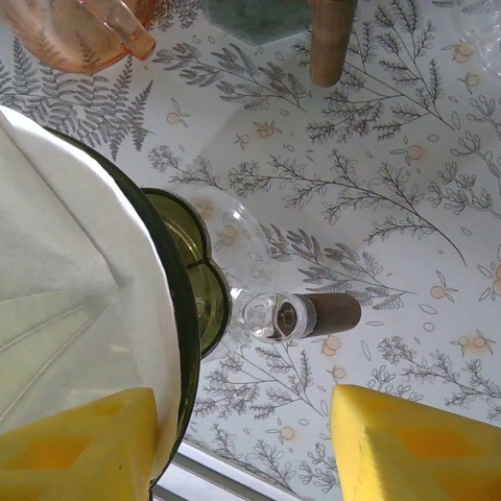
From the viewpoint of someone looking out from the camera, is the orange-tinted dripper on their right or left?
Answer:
left
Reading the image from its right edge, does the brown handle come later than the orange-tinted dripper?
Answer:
no
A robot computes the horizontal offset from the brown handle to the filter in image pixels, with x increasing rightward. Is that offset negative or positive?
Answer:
negative
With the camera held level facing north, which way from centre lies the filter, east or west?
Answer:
west
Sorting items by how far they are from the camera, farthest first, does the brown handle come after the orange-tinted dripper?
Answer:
yes
